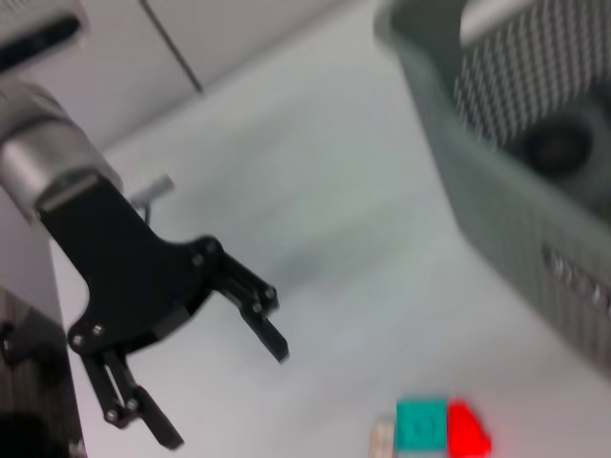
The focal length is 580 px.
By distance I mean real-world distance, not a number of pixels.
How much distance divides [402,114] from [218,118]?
8.28 inches

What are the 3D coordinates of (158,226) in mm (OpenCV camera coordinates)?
(-146, -5, 554)

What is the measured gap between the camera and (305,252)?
46.7cm

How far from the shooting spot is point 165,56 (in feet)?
2.24

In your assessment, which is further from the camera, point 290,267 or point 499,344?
point 290,267

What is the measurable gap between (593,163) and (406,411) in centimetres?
21.8

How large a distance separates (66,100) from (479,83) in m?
0.48

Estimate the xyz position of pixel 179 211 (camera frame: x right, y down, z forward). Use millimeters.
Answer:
(-127, -20, 556)

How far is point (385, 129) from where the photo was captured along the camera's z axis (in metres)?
0.52

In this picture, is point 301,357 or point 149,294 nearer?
point 149,294

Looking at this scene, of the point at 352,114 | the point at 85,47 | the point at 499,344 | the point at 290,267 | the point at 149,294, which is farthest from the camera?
the point at 85,47

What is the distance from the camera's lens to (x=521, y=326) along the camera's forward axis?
1.197 ft

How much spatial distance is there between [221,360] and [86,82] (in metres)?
0.40

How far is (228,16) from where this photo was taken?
68.8cm

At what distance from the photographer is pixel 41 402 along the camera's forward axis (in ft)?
4.69

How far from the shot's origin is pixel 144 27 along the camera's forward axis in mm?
653

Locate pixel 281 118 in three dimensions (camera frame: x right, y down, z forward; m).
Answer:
(-0.030, -0.114, 0.582)

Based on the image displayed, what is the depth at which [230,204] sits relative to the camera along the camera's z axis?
0.53m

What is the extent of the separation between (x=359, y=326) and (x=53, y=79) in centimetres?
46.2

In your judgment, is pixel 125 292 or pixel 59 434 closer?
pixel 125 292

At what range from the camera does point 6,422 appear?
1.22 metres

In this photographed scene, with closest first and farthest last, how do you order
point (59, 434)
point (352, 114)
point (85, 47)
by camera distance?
1. point (352, 114)
2. point (85, 47)
3. point (59, 434)

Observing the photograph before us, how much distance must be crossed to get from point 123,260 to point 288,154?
0.29 metres
